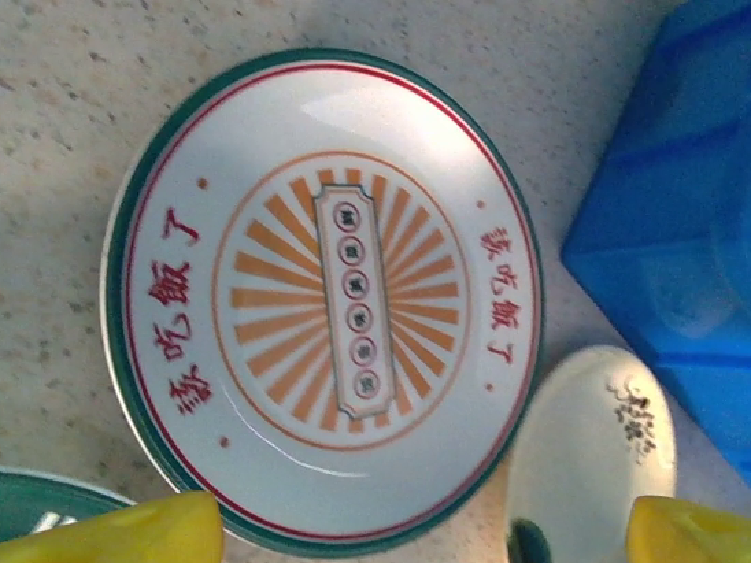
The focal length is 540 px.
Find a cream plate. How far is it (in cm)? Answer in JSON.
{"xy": [322, 314], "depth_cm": 19.3}
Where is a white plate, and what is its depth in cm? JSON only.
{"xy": [596, 434], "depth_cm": 30.2}
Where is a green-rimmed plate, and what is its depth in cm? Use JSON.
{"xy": [21, 503], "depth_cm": 13.2}
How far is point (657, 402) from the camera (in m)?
0.314
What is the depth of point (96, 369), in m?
0.155
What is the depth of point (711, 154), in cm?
23.5
